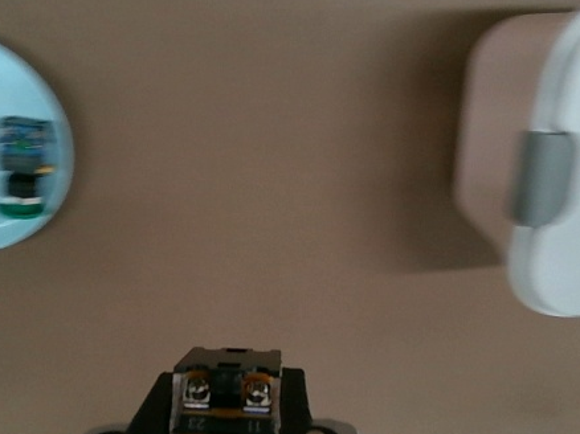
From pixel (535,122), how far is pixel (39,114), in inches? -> 14.1
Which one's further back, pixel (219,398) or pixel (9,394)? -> pixel (9,394)
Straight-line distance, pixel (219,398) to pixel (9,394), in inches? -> 18.4
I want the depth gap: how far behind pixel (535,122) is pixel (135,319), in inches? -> 6.3
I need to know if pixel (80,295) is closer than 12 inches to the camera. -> no
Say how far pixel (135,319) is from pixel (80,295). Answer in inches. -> 2.3
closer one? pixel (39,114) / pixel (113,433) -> pixel (113,433)
